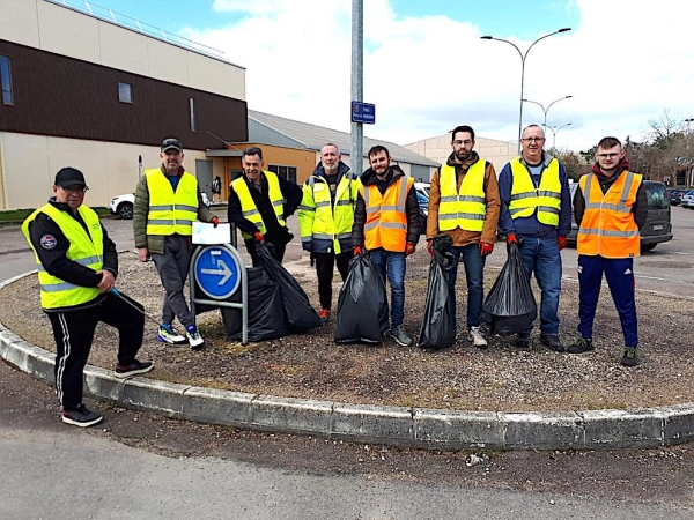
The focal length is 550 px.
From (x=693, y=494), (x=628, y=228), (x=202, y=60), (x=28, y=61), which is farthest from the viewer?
(x=202, y=60)

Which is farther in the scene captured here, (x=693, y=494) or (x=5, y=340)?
(x=5, y=340)

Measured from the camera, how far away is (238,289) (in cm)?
508

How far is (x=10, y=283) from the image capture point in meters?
8.46

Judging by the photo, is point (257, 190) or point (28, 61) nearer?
point (257, 190)

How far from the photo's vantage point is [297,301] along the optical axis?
5.29 meters

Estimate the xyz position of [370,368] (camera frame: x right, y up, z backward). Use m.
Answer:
(0.20, -0.90, -4.54)

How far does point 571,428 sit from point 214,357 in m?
2.94

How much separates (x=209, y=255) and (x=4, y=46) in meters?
22.3

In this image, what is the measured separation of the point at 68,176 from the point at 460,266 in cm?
826

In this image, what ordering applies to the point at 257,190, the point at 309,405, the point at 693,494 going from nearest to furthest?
the point at 693,494
the point at 309,405
the point at 257,190

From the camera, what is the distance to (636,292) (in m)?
7.87

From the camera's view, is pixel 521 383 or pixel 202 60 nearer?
pixel 521 383

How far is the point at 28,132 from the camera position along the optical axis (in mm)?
22828

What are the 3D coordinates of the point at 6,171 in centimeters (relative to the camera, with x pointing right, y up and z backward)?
(-1387, 360, -2220)

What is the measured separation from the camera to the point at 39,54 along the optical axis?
75.8ft

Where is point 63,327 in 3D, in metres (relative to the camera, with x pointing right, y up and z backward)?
(-1.96, -0.47, -3.76)

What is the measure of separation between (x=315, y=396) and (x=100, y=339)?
106 inches

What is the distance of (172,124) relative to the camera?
3084 cm

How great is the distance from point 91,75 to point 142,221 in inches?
969

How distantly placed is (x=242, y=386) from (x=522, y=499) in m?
2.13

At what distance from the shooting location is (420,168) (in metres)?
60.9

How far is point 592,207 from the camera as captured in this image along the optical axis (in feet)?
15.3
